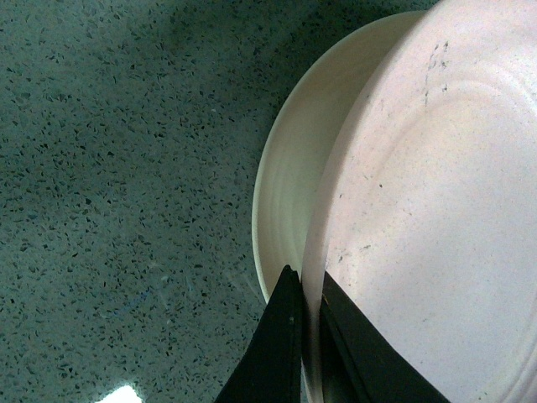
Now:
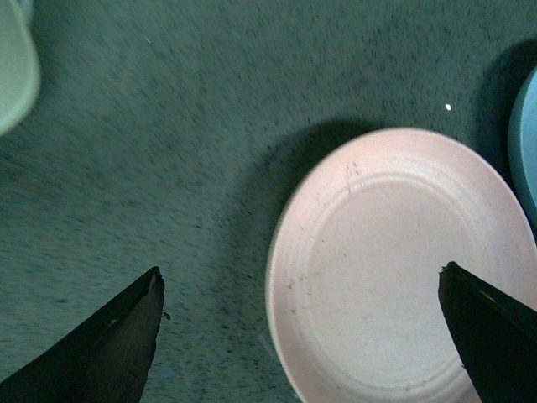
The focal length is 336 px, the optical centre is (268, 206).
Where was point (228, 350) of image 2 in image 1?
[203, 293]
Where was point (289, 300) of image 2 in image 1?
[281, 235]
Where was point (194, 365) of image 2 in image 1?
[159, 311]
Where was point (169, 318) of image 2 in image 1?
[123, 255]
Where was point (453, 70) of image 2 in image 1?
out of view
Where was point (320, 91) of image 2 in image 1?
out of view
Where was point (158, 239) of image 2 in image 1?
[104, 150]
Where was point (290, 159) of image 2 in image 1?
[288, 48]
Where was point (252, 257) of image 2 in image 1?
[235, 178]
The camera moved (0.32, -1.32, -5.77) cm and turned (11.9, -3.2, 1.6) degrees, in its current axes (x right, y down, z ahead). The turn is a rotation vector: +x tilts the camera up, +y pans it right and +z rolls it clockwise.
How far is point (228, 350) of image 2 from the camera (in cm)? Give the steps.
In image 1: (203, 293)
Lens distortion: small
With the camera's turn undone = (203, 293) rotated by (-11.9, 3.2, -1.6) degrees = (222, 373)
Shift in y = 373 - 350 = 23 px
Pixels from centre = 373 - 206 = 167 px
Depth = (focal length * move down - pixels from centre * move ahead) / shift = (336 * (-1.32) - 167 * (-5.77)) / 23 = (-443.52 - (-963.59)) / 23 = 520.07 / 23 = 22.6 cm
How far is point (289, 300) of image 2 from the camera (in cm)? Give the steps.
In image 1: (281, 235)
Lens distortion: small
With the camera's turn undone = (281, 235) rotated by (-11.9, 3.2, -1.6) degrees = (303, 307)
Shift in x = 303 - 289 = 14 px
Pixels from centre = 303 - 268 = 35 px
Depth = (focal length * move right - pixels from centre * move ahead) / shift = (336 * 0.32 - 35 * (-5.77)) / 14 = (107.52 - (-201.95)) / 14 = 309.47 / 14 = 22.1 cm
